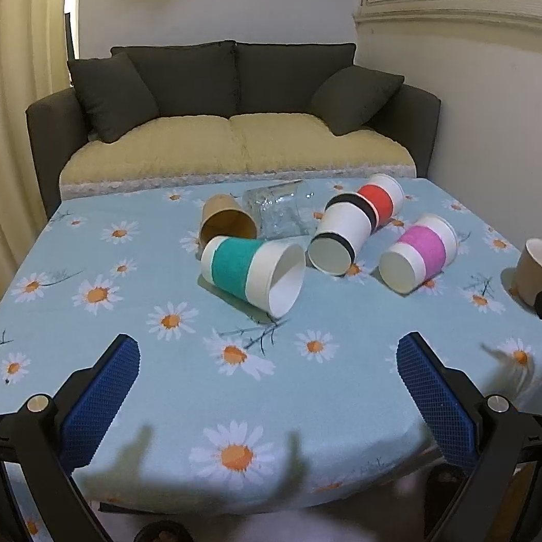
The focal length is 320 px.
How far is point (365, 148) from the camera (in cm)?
95.6
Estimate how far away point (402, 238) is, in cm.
35.4
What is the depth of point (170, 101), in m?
1.154
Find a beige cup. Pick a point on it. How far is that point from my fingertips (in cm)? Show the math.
Where the fingertips would meet: at (271, 330), depth ~ 13.1 cm
Beige cup: at (222, 218), depth ~ 37.3 cm
Ahead = object depth - fingertip depth = 37.3 - 13.1 = 24.2 cm
Right of the fingertips ~ -5.9 cm
Down from the fingertips ~ -7.0 cm
Straight-line distance = sqrt(ahead**2 + right**2 + down**2) = sqrt(24.2**2 + (-5.9)**2 + (-7.0)**2) = 25.9 cm
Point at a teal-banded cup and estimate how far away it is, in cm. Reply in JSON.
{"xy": [259, 271], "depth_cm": 28.7}
